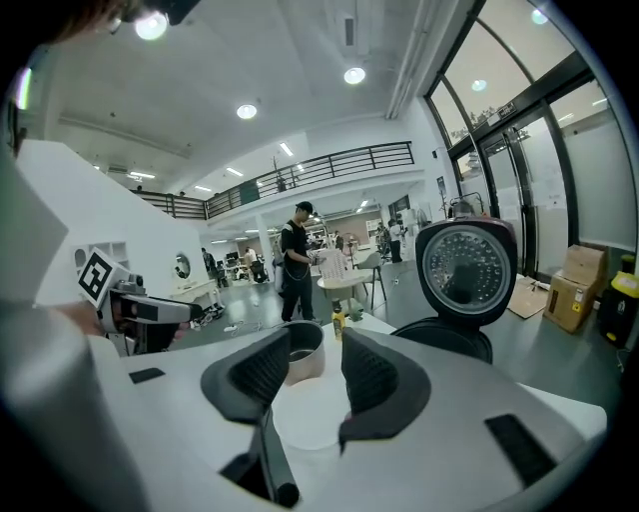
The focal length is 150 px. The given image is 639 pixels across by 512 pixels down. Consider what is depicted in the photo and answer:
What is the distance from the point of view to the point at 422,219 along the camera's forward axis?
3.273 meters

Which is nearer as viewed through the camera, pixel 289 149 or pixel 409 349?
pixel 409 349

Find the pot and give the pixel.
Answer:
(302, 358)

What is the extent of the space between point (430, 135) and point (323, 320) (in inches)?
189.19

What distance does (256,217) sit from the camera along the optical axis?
456.9 centimetres

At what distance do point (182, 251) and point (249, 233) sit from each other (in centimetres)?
279.9

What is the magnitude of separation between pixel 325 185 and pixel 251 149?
2759mm

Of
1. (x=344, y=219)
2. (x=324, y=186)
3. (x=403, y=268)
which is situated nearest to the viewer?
(x=403, y=268)

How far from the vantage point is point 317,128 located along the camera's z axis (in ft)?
13.218

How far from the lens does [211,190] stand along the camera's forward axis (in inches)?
196.78

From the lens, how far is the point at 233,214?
4.619 meters

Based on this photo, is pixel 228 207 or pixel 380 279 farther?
pixel 228 207

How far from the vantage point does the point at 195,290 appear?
100.99 inches

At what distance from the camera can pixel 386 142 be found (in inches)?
147.74

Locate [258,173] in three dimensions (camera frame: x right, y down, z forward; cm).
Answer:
(-209.0, -280.7, 478.5)

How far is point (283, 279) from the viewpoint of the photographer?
6.317 ft

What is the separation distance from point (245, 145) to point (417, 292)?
5.994 m

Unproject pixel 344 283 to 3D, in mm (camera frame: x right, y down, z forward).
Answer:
(267, 296, 1424)
